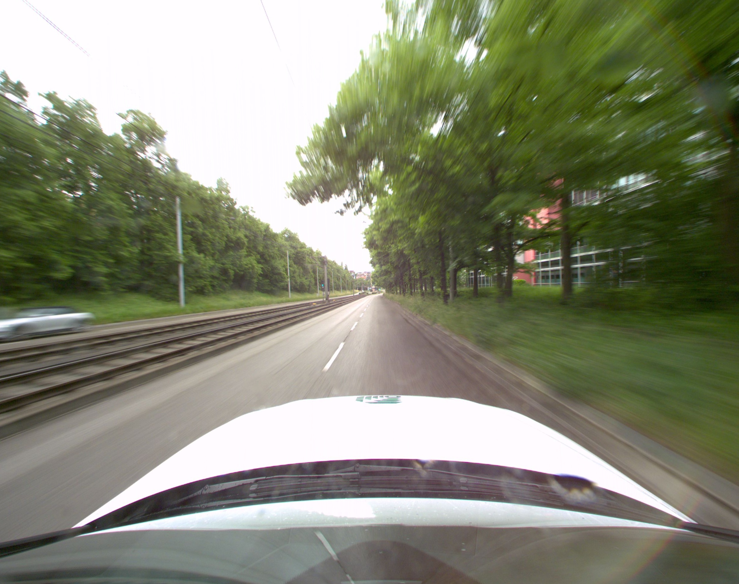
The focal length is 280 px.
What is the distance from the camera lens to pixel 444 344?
26.0 feet

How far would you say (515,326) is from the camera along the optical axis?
572cm

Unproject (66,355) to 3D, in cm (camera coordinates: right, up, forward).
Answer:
(-852, -178, 763)

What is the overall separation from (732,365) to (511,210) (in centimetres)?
404

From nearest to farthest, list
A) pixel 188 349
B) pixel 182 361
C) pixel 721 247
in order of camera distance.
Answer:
pixel 182 361 → pixel 188 349 → pixel 721 247

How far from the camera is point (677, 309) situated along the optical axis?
28.8 ft

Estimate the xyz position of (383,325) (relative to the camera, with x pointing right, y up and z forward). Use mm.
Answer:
(389, -1590, 12542)

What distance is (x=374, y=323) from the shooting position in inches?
549

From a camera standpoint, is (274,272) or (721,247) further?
(274,272)

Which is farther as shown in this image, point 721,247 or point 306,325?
point 306,325

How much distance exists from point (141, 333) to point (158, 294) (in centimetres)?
1842

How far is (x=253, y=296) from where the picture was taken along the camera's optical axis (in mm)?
45678

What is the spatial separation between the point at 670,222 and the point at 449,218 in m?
9.38

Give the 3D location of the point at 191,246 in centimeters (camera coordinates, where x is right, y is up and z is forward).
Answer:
(-1940, 457, 2923)

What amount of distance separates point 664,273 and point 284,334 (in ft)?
43.2

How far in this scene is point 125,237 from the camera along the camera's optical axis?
25346 mm

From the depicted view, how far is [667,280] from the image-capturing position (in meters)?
9.07

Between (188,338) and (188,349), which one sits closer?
(188,349)

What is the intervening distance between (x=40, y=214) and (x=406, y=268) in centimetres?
3031

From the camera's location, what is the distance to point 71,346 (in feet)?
30.6

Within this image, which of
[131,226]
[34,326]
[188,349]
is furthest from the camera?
[131,226]

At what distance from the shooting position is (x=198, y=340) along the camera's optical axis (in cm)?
976

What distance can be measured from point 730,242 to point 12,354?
68.5 ft
